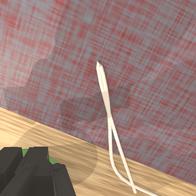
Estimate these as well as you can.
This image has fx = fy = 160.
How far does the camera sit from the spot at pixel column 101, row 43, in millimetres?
128 mm.
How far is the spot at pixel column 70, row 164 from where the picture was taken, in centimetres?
16.8 cm.
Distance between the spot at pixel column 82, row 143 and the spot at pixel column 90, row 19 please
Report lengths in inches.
4.4 in.
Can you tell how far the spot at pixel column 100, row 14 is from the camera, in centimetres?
12.0 cm.
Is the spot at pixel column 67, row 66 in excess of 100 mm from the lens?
Yes.
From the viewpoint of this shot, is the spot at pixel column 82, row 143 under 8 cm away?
No.
